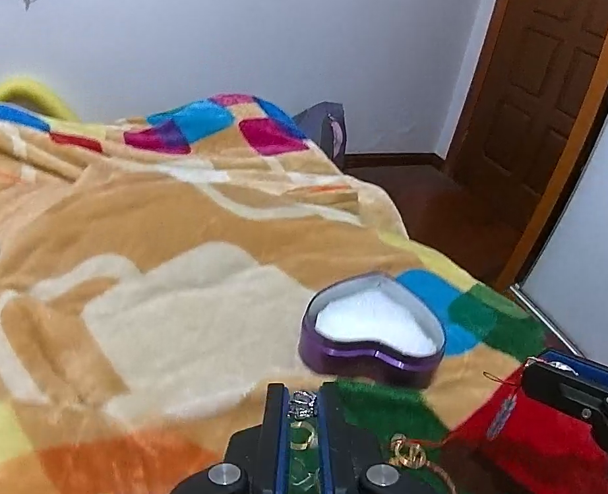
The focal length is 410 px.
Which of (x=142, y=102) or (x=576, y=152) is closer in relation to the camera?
(x=576, y=152)

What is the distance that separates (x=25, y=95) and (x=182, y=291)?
1.220 meters

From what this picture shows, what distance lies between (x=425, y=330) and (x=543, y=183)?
1801mm

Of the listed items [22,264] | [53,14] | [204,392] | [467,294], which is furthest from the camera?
[53,14]

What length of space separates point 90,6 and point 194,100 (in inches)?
21.48

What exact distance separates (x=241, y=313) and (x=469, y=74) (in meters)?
2.153

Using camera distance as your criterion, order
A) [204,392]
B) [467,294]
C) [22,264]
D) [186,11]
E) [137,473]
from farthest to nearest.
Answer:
[186,11] → [467,294] → [22,264] → [204,392] → [137,473]

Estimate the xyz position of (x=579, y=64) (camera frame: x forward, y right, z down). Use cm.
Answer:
(137.8, 121.8, -86.0)

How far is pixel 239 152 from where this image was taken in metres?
0.726

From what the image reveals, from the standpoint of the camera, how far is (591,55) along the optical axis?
1311 mm

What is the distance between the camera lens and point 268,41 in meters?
1.416

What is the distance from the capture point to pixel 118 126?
2.402 feet

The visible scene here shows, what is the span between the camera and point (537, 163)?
67.00 inches

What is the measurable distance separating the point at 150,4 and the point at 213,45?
289 mm

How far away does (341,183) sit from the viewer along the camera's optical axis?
0.662m

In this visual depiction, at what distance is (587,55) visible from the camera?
1328 millimetres

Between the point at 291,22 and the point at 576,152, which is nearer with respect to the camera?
the point at 576,152

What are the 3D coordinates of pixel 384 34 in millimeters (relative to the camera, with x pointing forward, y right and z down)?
(1634, 358, -970)

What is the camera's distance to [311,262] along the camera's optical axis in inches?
14.65

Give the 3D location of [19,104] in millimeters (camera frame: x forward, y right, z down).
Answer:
(1041, -930, -503)

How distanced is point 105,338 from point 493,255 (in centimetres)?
168.8

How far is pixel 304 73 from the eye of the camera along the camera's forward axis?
1.576 meters

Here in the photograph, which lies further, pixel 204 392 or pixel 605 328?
pixel 605 328
